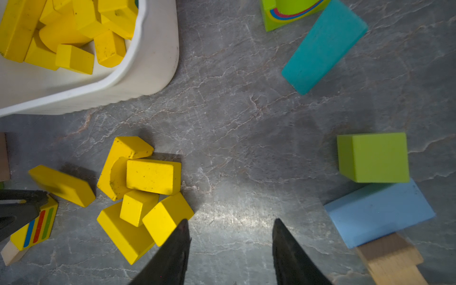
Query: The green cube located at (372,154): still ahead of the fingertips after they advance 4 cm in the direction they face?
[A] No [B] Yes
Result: [A]
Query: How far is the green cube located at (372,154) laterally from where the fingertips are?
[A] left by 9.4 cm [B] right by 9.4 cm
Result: [B]
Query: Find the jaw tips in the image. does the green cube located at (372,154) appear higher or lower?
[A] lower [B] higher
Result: [B]
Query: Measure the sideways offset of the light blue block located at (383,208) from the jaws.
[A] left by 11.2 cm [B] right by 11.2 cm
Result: [B]
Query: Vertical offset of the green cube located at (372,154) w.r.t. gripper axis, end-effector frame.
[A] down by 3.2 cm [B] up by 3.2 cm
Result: [B]
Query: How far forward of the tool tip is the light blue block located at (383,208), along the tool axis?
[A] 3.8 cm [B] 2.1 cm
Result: [B]
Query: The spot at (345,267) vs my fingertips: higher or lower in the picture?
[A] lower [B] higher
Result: [A]
